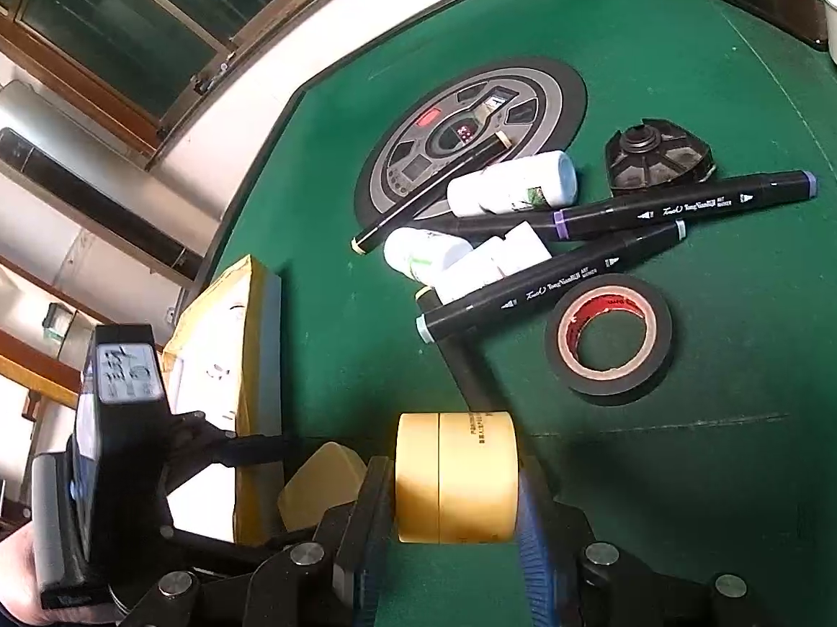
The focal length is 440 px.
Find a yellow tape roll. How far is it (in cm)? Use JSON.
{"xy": [454, 461], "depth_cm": 10.2}
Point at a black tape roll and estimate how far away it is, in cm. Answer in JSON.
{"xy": [606, 292], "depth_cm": 19.1}
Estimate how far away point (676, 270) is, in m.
0.19
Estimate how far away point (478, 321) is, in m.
0.22
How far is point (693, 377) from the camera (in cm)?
16.7
